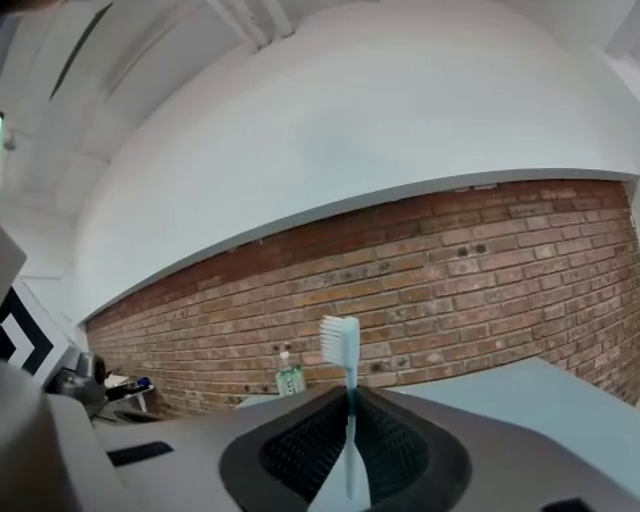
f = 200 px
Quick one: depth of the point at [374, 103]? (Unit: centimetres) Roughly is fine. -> 69 centimetres.
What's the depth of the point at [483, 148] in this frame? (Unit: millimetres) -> 524 millimetres.
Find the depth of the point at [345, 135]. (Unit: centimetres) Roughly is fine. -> 70 centimetres.
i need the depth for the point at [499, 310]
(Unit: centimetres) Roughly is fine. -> 53 centimetres.
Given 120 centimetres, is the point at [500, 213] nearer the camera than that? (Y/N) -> Y.
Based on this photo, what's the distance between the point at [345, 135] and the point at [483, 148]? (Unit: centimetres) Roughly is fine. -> 49 centimetres.
